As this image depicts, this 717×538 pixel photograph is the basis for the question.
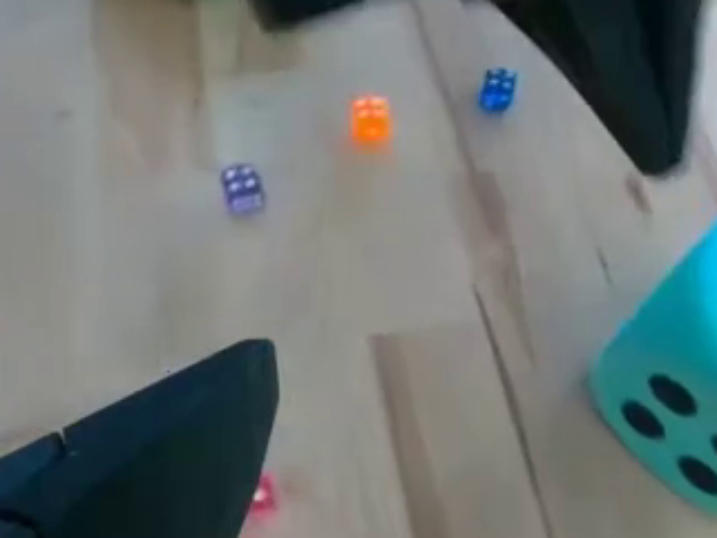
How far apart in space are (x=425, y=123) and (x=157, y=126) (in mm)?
109

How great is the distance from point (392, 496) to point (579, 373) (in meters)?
0.082

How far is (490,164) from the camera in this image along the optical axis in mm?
307

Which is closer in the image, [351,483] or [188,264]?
[351,483]

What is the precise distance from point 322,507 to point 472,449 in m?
0.053

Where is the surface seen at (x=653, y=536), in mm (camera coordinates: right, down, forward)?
(101, 93, 238)

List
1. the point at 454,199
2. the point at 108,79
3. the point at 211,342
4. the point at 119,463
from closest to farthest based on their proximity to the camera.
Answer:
the point at 119,463 → the point at 211,342 → the point at 454,199 → the point at 108,79

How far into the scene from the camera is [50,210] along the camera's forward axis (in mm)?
291

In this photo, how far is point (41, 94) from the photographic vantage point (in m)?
0.316

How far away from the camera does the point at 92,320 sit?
0.890ft

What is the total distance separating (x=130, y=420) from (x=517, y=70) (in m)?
0.291

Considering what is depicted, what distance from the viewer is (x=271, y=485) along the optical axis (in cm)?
24.0

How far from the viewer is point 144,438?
78mm

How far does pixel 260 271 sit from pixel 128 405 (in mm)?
195

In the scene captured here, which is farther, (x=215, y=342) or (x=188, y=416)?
(x=215, y=342)

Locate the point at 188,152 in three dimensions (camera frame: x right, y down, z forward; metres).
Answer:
(-0.066, -0.047, 0.305)

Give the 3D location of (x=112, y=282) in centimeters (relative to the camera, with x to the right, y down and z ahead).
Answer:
(-8.6, 0.5, 27.8)

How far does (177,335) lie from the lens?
0.269 metres

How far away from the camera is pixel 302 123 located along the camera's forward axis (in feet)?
1.030

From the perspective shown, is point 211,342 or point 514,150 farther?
point 514,150

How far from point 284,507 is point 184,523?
16.5 cm

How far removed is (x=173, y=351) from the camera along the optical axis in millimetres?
266

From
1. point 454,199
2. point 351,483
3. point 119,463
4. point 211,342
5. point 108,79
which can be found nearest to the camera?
point 119,463
